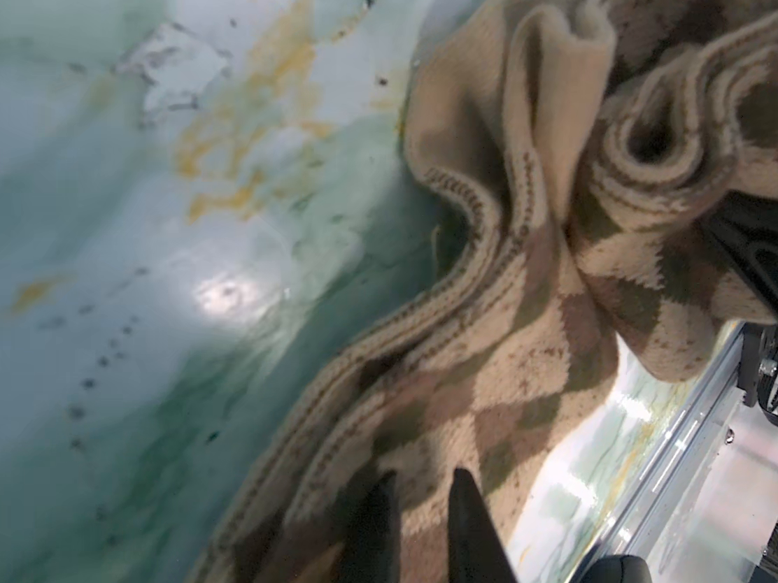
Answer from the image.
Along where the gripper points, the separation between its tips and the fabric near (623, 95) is 2.8 centimetres.
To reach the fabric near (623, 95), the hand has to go right.
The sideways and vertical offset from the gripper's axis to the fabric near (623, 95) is 4.0 centimetres right and 6.8 centimetres up.
